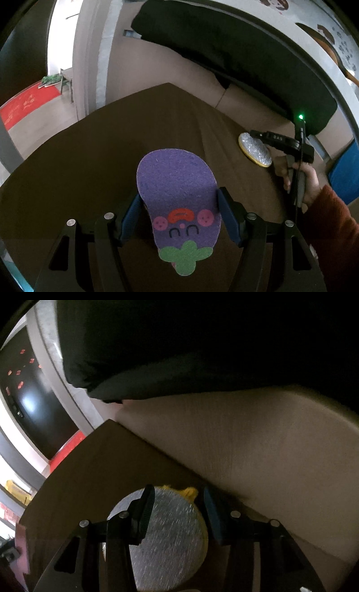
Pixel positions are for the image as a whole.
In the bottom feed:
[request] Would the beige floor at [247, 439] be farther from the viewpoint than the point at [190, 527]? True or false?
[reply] false
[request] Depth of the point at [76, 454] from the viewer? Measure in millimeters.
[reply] 253 mm
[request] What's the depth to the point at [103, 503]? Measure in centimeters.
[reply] 15.1 cm
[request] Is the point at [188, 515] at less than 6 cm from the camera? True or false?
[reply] false
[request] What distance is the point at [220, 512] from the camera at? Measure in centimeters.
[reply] 7.7 cm
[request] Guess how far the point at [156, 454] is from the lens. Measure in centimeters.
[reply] 18.6 cm
